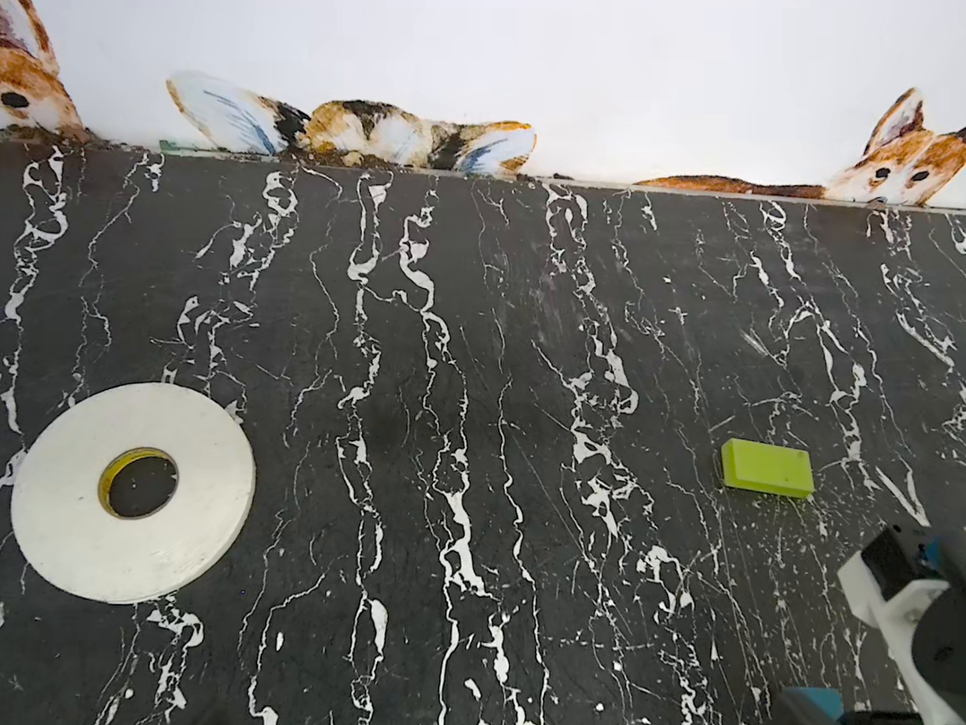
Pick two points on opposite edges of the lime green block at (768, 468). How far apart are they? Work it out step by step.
Physical size ≈ 6.5 cm
Edges: (722, 461), (812, 475)
Apparent size = √((812 - 722)² + (475 - 461)²) = 91 px
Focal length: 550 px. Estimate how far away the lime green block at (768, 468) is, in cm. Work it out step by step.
Distance = focal length × physical size / apparent size = 550 × 6.5 / 91 = 39.3 cm
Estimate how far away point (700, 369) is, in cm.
43.2
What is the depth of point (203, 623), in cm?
30.0
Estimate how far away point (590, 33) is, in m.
0.416
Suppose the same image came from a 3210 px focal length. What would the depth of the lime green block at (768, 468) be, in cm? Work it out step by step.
Distance = focal length × physical size / apparent size = 3210 × 6.5 / 91 = 229.3 cm
